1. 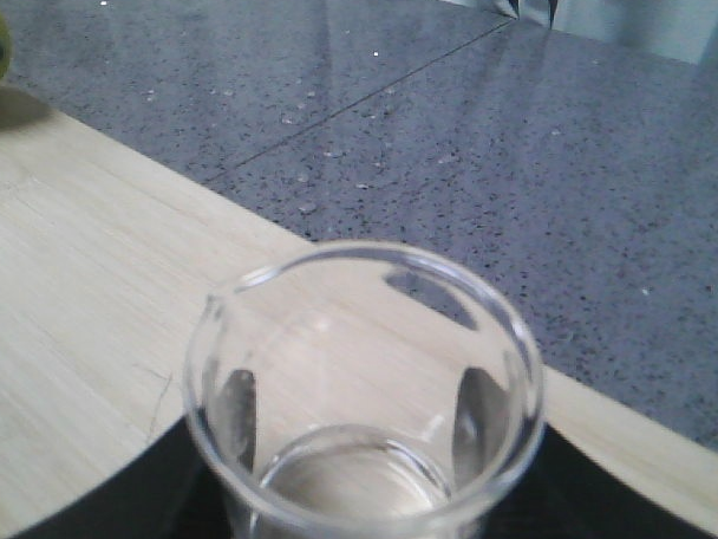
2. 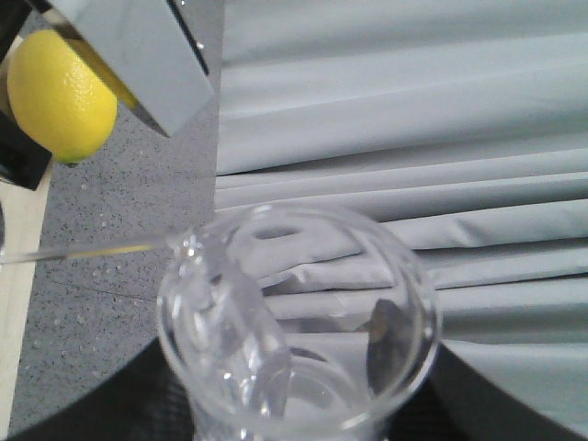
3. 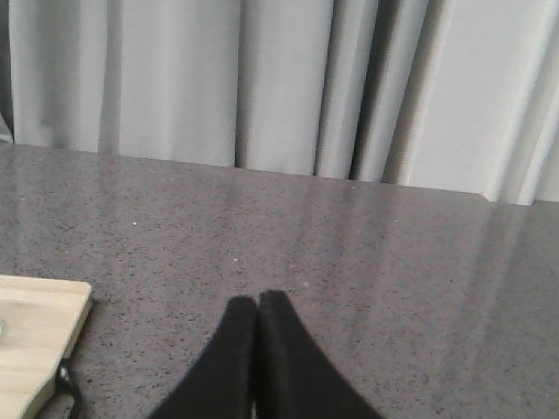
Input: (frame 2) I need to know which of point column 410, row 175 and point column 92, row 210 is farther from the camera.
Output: point column 410, row 175
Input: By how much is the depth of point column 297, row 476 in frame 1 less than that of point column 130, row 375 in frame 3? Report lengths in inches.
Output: 9.4 inches
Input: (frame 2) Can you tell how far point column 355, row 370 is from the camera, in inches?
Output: 3.5 inches
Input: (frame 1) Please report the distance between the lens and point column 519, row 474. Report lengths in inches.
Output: 3.2 inches
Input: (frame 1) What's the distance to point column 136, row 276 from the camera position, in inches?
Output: 7.1 inches
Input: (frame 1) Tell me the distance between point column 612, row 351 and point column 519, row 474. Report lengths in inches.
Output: 4.6 inches
